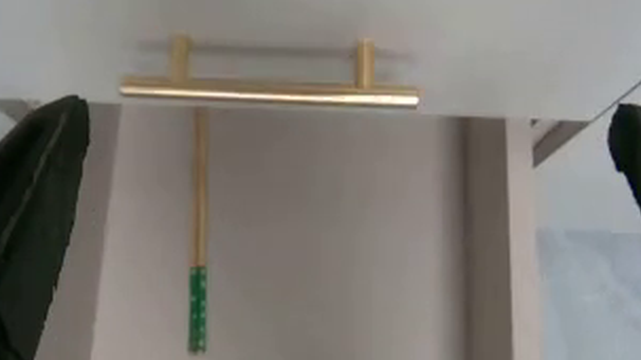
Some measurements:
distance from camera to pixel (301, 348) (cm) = 57.4
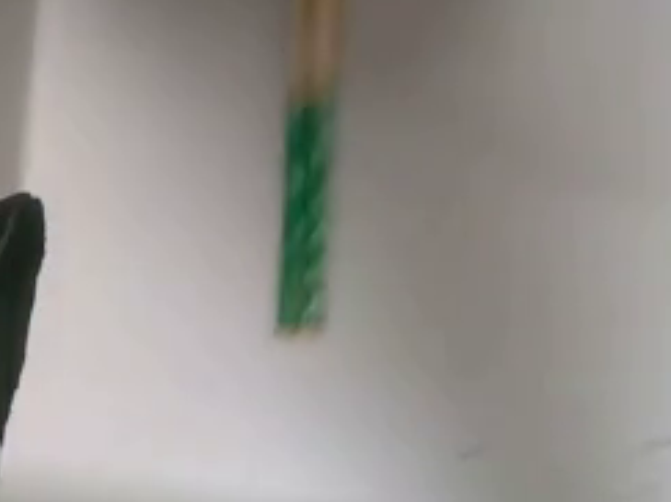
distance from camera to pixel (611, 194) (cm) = 25.9
